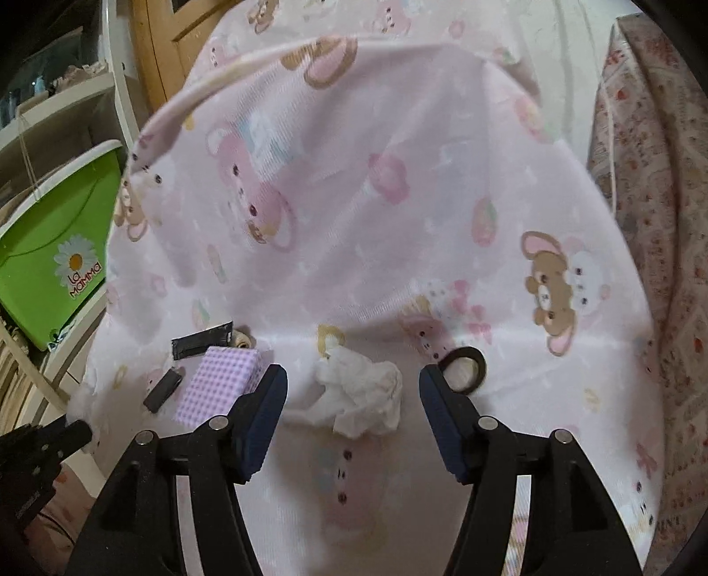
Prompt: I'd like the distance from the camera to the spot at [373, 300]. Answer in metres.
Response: 0.177 metres.

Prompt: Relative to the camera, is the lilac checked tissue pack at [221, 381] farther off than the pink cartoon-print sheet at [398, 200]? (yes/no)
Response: Yes.

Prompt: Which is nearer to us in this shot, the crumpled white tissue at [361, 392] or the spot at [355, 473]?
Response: The spot at [355, 473].

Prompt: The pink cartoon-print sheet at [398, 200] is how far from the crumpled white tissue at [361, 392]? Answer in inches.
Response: 4.6 inches.

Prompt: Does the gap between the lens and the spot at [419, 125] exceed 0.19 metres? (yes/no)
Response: No.

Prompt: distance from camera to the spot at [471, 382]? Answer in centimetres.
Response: 15.8 centimetres.

